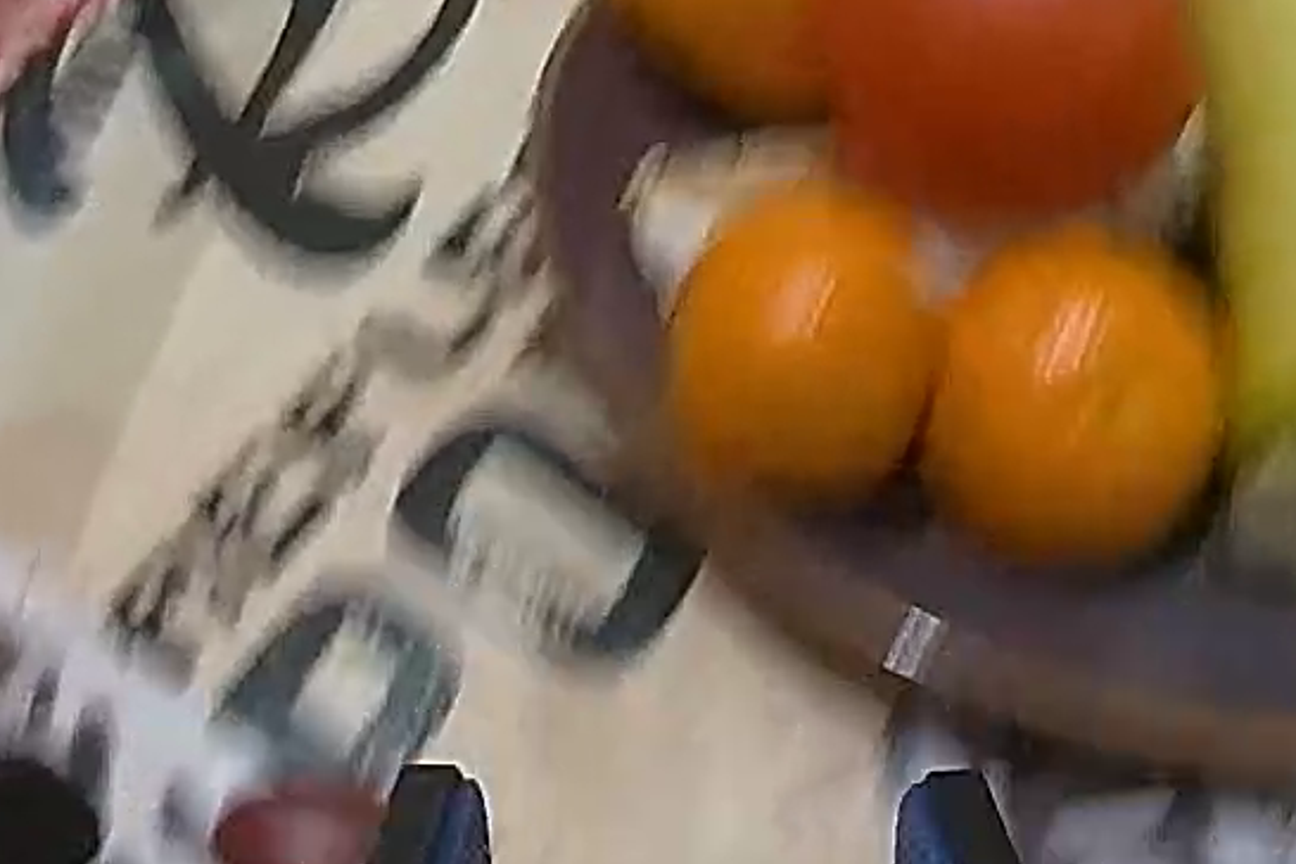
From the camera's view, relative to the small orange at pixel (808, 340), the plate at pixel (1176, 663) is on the right.
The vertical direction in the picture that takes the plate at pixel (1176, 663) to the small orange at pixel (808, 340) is up.
